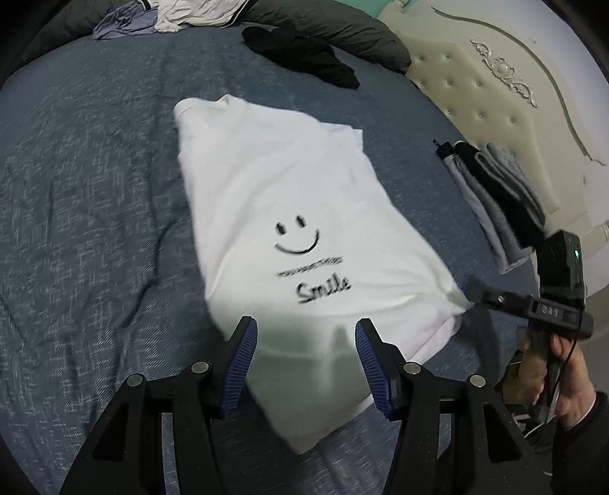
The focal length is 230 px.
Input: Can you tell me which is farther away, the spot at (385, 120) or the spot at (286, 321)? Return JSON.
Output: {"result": "spot at (385, 120)"}
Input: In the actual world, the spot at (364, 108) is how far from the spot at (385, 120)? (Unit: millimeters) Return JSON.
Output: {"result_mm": 60}
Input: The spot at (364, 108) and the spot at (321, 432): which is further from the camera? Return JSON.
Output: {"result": "spot at (364, 108)"}
